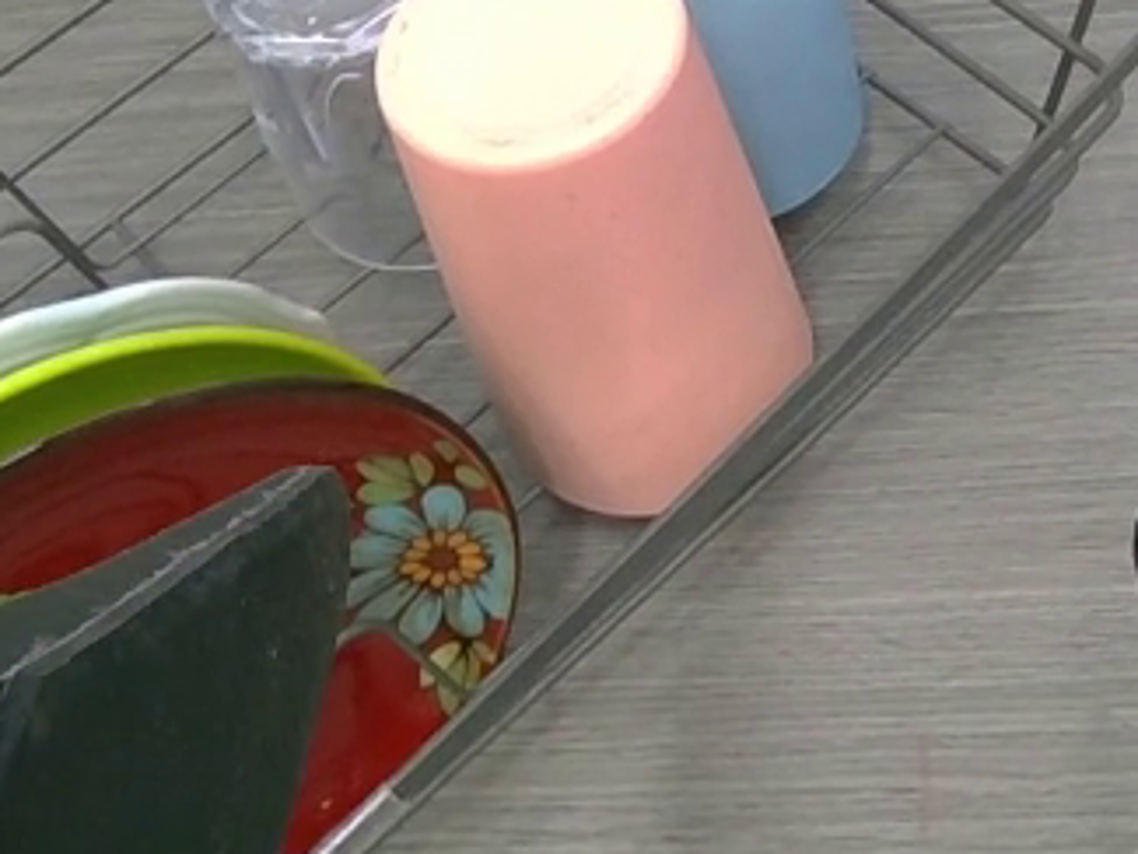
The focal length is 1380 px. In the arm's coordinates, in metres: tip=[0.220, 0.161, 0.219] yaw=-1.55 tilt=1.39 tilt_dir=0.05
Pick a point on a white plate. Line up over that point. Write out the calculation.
White plate: at (176, 302)
Where the gripper would land: (859, 846)
Error right in the image ~ -0.122 m
Error up in the image ~ 0.081 m
Image right, in the arm's axes = (cos(yaw), sin(yaw)) = (cos(-1.55), sin(-1.55)) = (0.021, -1.000)
Image up, in the arm's axes = (-sin(yaw), cos(yaw)) = (1.000, 0.021)
Move = error right * image right + error up * image up = -0.122 * (0.021, -1.000) + 0.081 * (1.000, 0.021) = (0.078, 0.124) m
New position = tip + move = (0.220, 0.161) + (0.078, 0.124) = (0.298, 0.285) m
Distance to move = sqrt(0.078**2 + 0.124**2) = 0.146 m
Lined up before moving (within 0.02 m)? 0.146 >= 0.02, so no
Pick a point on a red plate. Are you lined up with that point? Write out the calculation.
Red plate: at (138, 474)
Where the gripper would land: (859, 846)
Error right in the image ~ -0.119 m
Error up in the image ~ 0.041 m
Image right, in the arm's axes = (cos(yaw), sin(yaw)) = (cos(-1.55), sin(-1.55)) = (0.021, -1.000)
Image up, in the arm's axes = (-sin(yaw), cos(yaw)) = (1.000, 0.021)
Move = error right * image right + error up * image up = -0.119 * (0.021, -1.000) + 0.041 * (1.000, 0.021) = (0.039, 0.120) m
New position = tip + move = (0.220, 0.161) + (0.039, 0.120) = (0.259, 0.281) m
Distance to move = sqrt(0.039**2 + 0.120**2) = 0.126 m
Lined up (within 0.02 m)? 0.126 >= 0.02, so no
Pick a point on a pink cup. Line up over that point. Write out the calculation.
Pink cup: at (621, 285)
Where the gripper would land: (859, 846)
Error right in the image ~ -0.037 m
Error up in the image ~ 0.087 m
Image right, in the arm's axes = (cos(yaw), sin(yaw)) = (cos(-1.55), sin(-1.55)) = (0.021, -1.000)
Image up, in the arm's axes = (-sin(yaw), cos(yaw)) = (1.000, 0.021)
Move = error right * image right + error up * image up = -0.037 * (0.021, -1.000) + 0.087 * (1.000, 0.021) = (0.086, 0.039) m
New position = tip + move = (0.220, 0.161) + (0.086, 0.039) = (0.306, 0.200) m
Distance to move = sqrt(0.086**2 + 0.039**2) = 0.094 m
Lined up before moving (within 0.02 m)? 0.094 >= 0.02, so no
